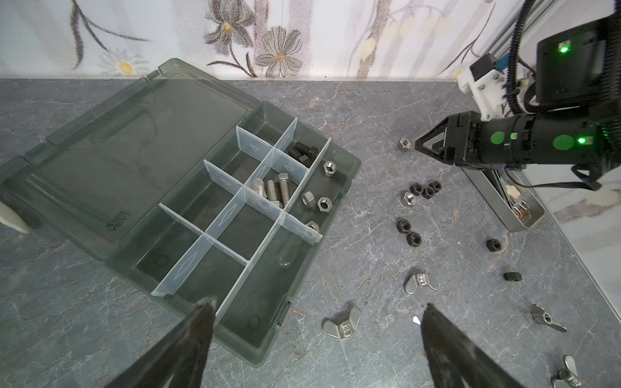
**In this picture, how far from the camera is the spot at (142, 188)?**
30.8 cm

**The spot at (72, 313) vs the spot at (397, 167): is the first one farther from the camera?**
no

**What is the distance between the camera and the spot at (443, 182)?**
45.4 cm

